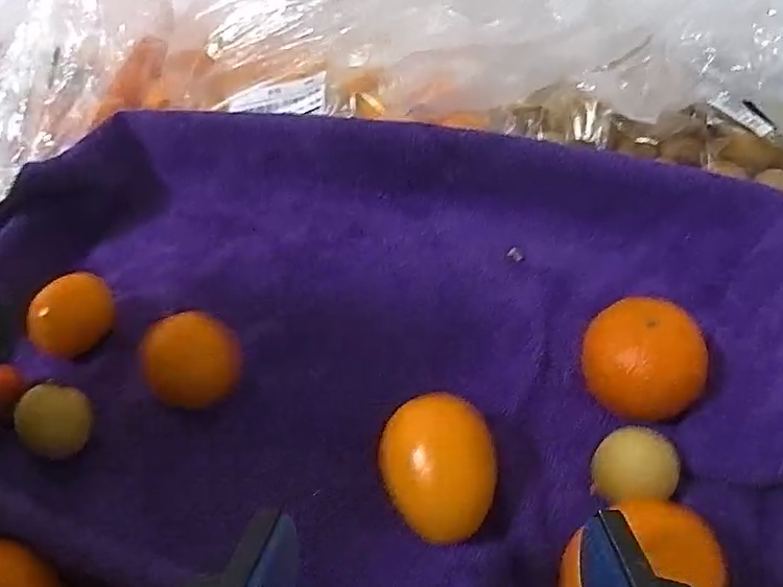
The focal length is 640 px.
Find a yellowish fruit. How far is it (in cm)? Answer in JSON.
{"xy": [632, 466], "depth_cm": 17.1}
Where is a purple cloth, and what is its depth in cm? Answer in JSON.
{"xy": [376, 267], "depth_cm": 25.2}
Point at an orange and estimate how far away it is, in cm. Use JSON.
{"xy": [643, 348], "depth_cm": 18.8}
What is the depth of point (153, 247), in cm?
26.8
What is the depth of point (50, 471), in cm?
19.5
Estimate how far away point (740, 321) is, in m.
0.215
